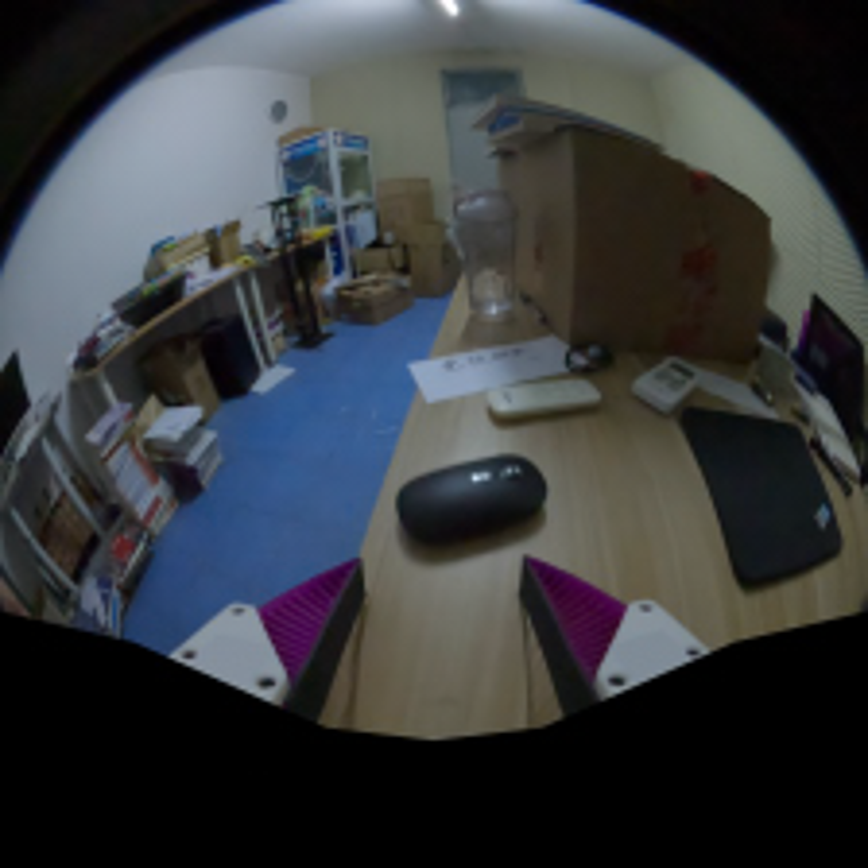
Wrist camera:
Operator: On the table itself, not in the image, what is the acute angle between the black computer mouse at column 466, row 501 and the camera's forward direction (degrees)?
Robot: 79
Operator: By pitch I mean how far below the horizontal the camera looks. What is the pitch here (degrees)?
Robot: 39
